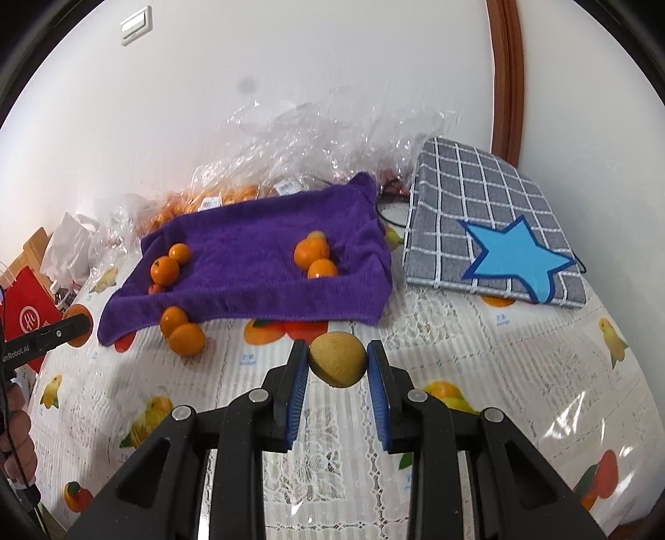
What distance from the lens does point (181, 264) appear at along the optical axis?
31.6 cm

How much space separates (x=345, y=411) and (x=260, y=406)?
127 mm

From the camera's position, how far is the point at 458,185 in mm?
338

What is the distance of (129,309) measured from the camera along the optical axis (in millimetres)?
236

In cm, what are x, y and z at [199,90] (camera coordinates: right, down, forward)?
(-28.6, -40.0, 36.2)

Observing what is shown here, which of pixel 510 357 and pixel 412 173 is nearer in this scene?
pixel 510 357

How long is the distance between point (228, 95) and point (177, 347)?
484mm

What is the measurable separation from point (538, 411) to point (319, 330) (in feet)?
0.69

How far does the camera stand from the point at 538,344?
18.7cm

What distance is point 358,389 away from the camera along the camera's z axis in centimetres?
18.9

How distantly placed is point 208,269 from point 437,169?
0.37 m

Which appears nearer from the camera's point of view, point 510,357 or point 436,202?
point 510,357

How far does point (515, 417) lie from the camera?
0.470ft

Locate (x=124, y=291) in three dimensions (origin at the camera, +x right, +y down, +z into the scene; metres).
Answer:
(-0.277, 0.012, 0.247)

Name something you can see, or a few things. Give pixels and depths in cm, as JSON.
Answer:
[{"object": "small yellow-brown fruit", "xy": [338, 359], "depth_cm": 10.0}, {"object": "fruit-print tablecloth", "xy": [478, 366], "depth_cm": 18.7}]

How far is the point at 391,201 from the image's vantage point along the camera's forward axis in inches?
16.07

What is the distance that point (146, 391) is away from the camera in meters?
0.19
